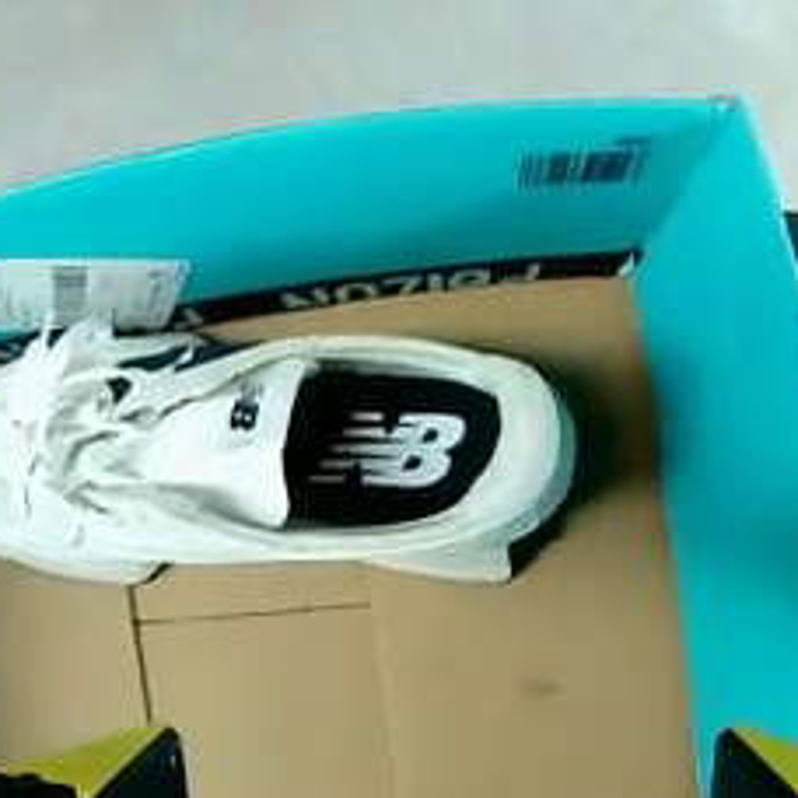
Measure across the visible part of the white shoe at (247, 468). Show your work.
Actual size ≈ 7.0 cm
Opposite edges: (243, 560), (253, 347)
Size in pixels = sqrt((253 - 243)^2 + (560 - 347)^2) = 213 px
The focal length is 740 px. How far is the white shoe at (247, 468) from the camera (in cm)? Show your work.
Distance from the camera = focal length * actual size / size in pixels = 740 * 7.0 / 213 = 24.3 cm
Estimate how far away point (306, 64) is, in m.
1.184
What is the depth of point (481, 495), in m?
0.224
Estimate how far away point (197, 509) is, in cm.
22.6
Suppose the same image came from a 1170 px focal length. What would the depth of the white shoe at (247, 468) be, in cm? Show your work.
Distance from the camera = focal length * actual size / size in pixels = 1170 * 7.0 / 213 = 38.5 cm
